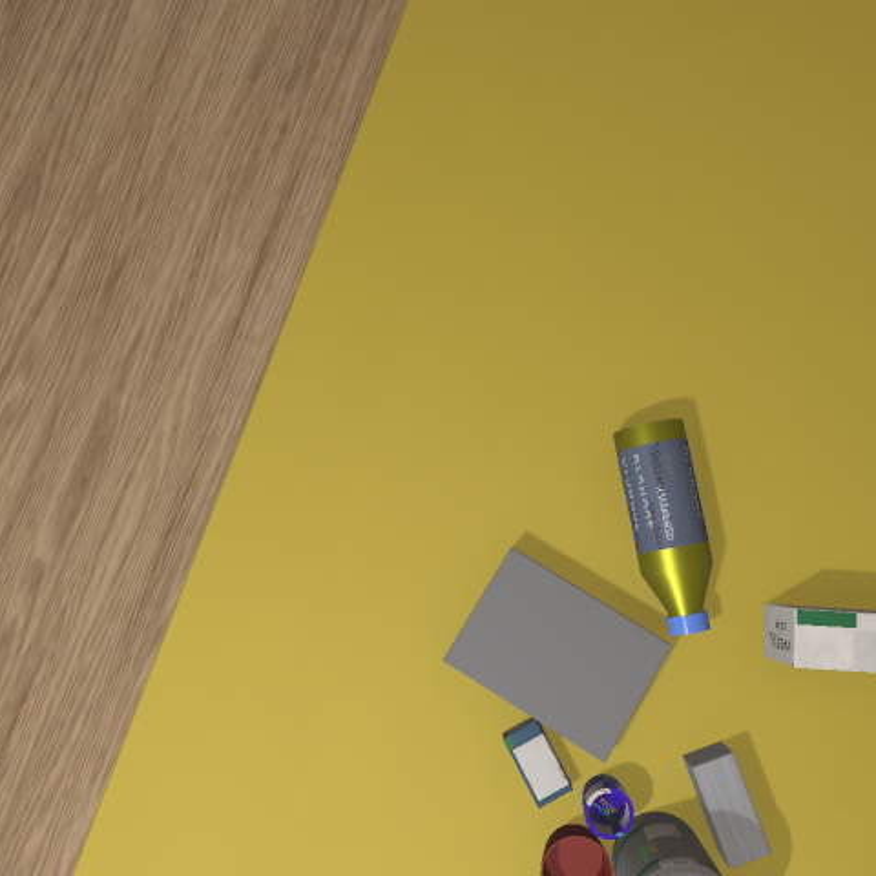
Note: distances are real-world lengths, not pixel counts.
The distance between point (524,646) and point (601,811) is 13.6 cm.
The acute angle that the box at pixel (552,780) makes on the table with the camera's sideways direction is 62 degrees.
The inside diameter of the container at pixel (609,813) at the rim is 2.7 cm.
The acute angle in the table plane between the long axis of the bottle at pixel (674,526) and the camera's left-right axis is 80 degrees.
